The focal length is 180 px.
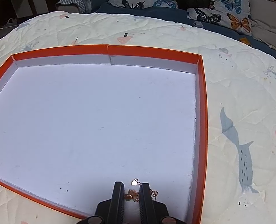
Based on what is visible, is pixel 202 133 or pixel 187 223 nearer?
pixel 187 223

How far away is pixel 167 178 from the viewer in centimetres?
13.6

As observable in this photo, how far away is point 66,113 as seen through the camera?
18.3 centimetres

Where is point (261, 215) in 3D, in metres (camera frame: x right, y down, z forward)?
(0.120, 0.090, 0.112)

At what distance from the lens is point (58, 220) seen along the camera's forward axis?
115 millimetres

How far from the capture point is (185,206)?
0.397 feet

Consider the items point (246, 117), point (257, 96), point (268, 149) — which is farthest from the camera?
point (257, 96)

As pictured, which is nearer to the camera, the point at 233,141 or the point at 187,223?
the point at 187,223

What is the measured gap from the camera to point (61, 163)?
0.147 m

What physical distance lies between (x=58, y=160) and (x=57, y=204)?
0.140 ft

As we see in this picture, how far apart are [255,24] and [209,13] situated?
434 millimetres

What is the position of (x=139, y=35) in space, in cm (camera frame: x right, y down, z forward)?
(0.4, -13.0, 27.7)

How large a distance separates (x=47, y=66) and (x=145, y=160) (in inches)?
8.19

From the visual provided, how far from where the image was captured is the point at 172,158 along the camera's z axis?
147 millimetres

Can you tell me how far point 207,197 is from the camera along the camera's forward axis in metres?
0.128

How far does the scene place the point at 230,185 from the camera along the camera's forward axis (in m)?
0.133

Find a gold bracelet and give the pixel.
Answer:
(134, 195)

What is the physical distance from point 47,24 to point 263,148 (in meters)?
0.451
